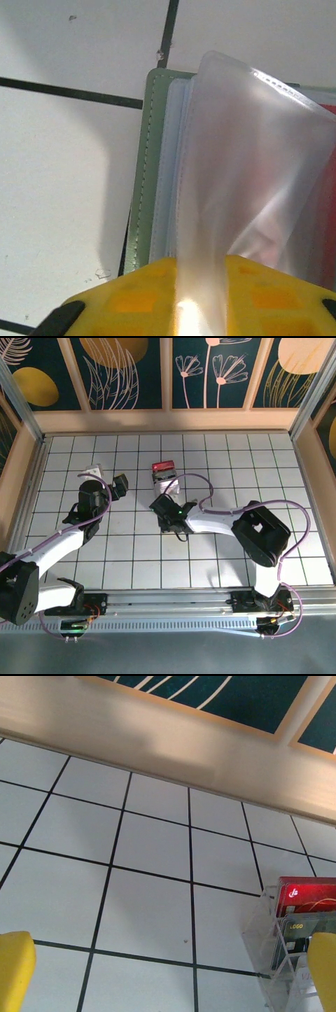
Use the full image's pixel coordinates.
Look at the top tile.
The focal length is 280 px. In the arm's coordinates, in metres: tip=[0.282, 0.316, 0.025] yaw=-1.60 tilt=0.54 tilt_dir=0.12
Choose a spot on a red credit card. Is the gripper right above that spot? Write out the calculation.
Red credit card: pixel (334, 203)
Where the gripper would land: (203, 266)
Gap right in the picture ≈ 0.050 m
Gap up in the picture ≈ 0.021 m
Picture right, in the arm's axes = (cos(yaw), sin(yaw)) = (cos(-1.60), sin(-1.60)) = (-0.029, -1.000)
Picture up, in the arm's axes = (-sin(yaw), cos(yaw)) = (1.000, -0.029)
Move = gap right · picture right + gap up · picture up = 0.050 · (-0.029, -1.000) + 0.021 · (1.000, -0.029) = (0.020, -0.051) m
Goal = tip + move = (0.282, 0.316) + (0.020, -0.051) = (0.302, 0.265) m
Distance to move = √(0.020² + (-0.051)²) = 0.055 m
Lined up (within 0.02 m)? 0.055 ≥ 0.02, so no
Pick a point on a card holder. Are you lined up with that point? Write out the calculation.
Card holder: pixel (144, 175)
Where the gripper would land: (203, 266)
Gap right in the picture ≈ -0.022 m
Gap up in the picture ≈ 0.034 m
Picture right, in the arm's axes = (cos(yaw), sin(yaw)) = (cos(-1.60), sin(-1.60)) = (-0.029, -1.000)
Picture up, in the arm's axes = (-sin(yaw), cos(yaw)) = (1.000, -0.029)
Move = gap right · picture right + gap up · picture up = -0.022 · (-0.029, -1.000) + 0.034 · (1.000, -0.029) = (0.035, 0.021) m
Goal = tip + move = (0.282, 0.316) + (0.035, 0.021) = (0.317, 0.337) m
Distance to move = √(0.035² + 0.021²) = 0.041 m
Lined up (within 0.02 m)? 0.041 ≥ 0.02, so no
